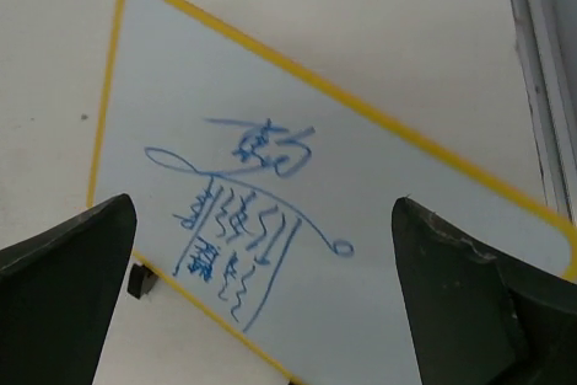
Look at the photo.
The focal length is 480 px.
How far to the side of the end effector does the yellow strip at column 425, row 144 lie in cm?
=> 7.6 centimeters to the right to line up with the yellow strip at column 425, row 144.
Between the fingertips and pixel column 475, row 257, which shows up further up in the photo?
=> The fingertips are further up in the photo.
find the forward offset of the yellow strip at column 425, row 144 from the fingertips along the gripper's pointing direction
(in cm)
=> Roughly 7.3 centimeters ahead of the tips.
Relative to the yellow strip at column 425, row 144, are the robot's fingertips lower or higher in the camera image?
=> The robot's fingertips are lower in the camera image.
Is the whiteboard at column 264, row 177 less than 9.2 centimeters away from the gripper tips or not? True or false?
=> false
